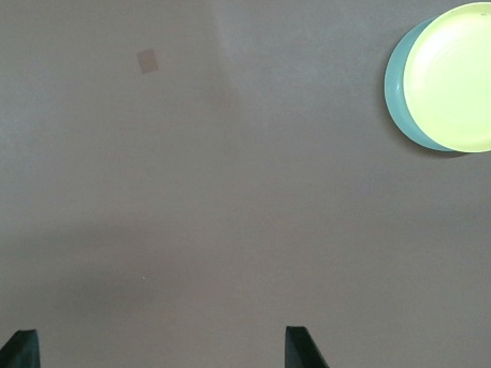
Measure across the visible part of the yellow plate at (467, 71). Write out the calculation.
True size ≈ 18.2 cm
Opposite edges: (467, 4), (467, 151)
Apparent size = 151 − 4 = 147 px
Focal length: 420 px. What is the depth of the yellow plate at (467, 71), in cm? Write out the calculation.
Distance = focal length × true size / apparent size = 420 × 18.2 / 147 = 52.0 cm
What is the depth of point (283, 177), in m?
0.573
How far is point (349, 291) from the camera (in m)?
0.585
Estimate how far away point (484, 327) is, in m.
0.582
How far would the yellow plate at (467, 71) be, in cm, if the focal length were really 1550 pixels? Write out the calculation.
Distance = focal length × true size / apparent size = 1550 × 18.2 / 147 = 191.9 cm
